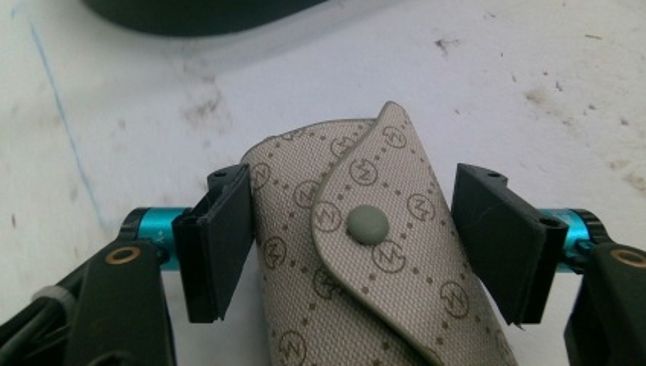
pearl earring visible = No.
real distance the surface at [555, 26] to the beige patterned pouch at [358, 252] = 19 centimetres.
the snap button camera range = 8 centimetres.
3D distance between the surface at [340, 151] and the surface at [297, 124] = 5 centimetres.
